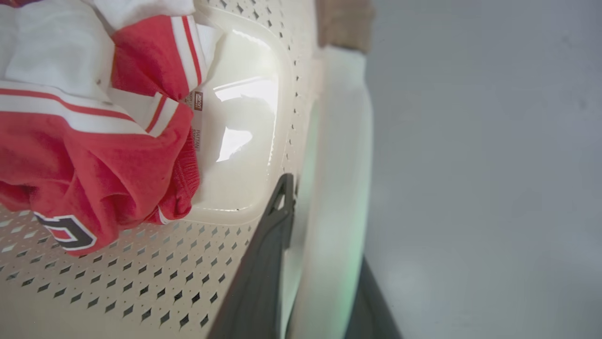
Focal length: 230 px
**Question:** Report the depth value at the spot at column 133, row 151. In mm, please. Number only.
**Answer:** 154

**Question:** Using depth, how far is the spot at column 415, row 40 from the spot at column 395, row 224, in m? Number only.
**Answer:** 0.278

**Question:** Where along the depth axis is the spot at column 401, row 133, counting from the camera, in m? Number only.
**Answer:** 0.351

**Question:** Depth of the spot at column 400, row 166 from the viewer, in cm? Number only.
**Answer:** 36.7

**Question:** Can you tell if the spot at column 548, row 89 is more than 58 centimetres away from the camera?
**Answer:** Nope.

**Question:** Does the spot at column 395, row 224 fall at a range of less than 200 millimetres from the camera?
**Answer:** Nope.

